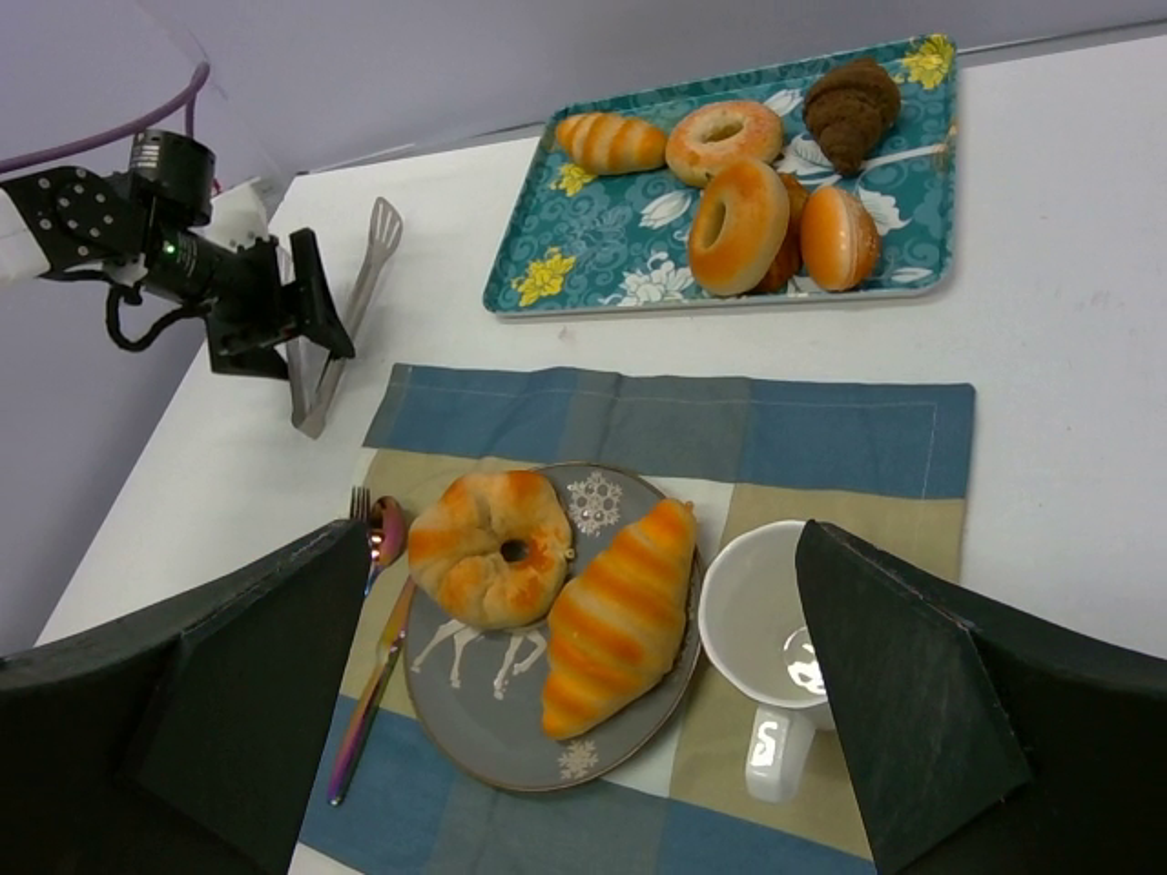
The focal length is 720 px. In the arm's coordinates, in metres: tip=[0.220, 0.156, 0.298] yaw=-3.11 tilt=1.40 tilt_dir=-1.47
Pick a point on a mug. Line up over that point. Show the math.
Mug: pixel (752, 624)
Spot straight below the gripper: (757, 697)
Offset right in the picture ≈ -0.004 m
Offset up in the picture ≈ 0.040 m
Picture right, in the arm's axes = (cos(yaw), sin(yaw)) = (cos(-3.11), sin(-3.11)) = (-1.000, -0.032)
Picture up, in the arm's axes = (-sin(yaw), cos(yaw)) = (0.032, -1.000)
Move = offset right × picture right + offset up × picture up = -0.004 × (-1.000, -0.032) + 0.040 × (0.032, -1.000) = (0.005, -0.040) m
Goal = tip + move = (0.220, 0.156) + (0.005, -0.040) = (0.225, 0.116) m
Distance to move = √(0.005² + (-0.040)²) = 0.040 m
Already lined up (within 0.02 m)? 0.040 ≥ 0.02, so no
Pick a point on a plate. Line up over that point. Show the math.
Plate: pixel (476, 682)
Spot straight below the gripper: (757, 697)
Offset right in the picture ≈ -0.196 m
Offset up in the picture ≈ 0.041 m
Picture right, in the arm's axes = (cos(yaw), sin(yaw)) = (cos(-3.11), sin(-3.11)) = (-1.000, -0.032)
Picture up, in the arm's axes = (-sin(yaw), cos(yaw)) = (0.032, -1.000)
Move = offset right × picture right + offset up × picture up = -0.196 × (-1.000, -0.032) + 0.041 × (0.032, -1.000) = (0.197, -0.035) m
Goal = tip + move = (0.220, 0.156) + (0.197, -0.035) = (0.417, 0.121) m
Distance to move = √(0.197² + (-0.035)²) = 0.200 m
Already lined up (within 0.02 m)? 0.200 ≥ 0.02, so no
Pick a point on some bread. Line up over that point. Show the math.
Bread: pixel (617, 618)
Spot straight below the gripper: (757, 697)
Offset right in the picture ≈ -0.079 m
Offset up in the picture ≈ 0.057 m
Picture right, in the arm's axes = (cos(yaw), sin(yaw)) = (cos(-3.11), sin(-3.11)) = (-1.000, -0.032)
Picture up, in the arm's axes = (-sin(yaw), cos(yaw)) = (0.032, -1.000)
Move = offset right × picture right + offset up × picture up = -0.079 × (-1.000, -0.032) + 0.057 × (0.032, -1.000) = (0.081, -0.054) m
Goal = tip + move = (0.220, 0.156) + (0.081, -0.054) = (0.301, 0.102) m
Distance to move = √(0.081² + (-0.054)²) = 0.097 m
Already lined up (within 0.02 m)? 0.097 ≥ 0.02, so no
